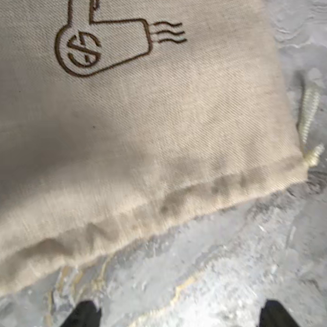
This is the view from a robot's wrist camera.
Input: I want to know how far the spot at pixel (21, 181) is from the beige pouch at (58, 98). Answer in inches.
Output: Approximately 1.7 in
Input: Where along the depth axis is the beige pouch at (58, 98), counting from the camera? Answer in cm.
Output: Approximately 16.5 cm
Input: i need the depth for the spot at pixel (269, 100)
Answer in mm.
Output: Approximately 188 mm
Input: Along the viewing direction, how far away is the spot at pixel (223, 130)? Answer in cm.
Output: Approximately 18.4 cm
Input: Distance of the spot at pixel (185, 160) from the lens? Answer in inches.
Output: Approximately 7.1 in
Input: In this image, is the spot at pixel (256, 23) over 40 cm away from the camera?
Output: No
